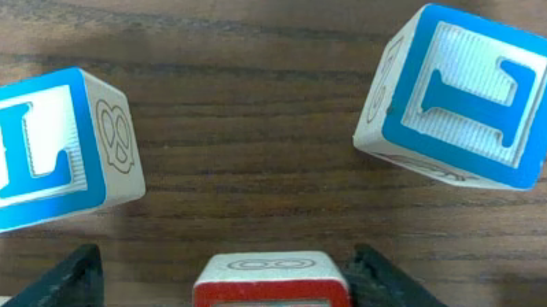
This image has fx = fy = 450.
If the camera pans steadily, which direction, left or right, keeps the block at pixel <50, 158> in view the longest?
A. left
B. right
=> A
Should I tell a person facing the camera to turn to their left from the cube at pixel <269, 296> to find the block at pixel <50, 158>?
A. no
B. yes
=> A
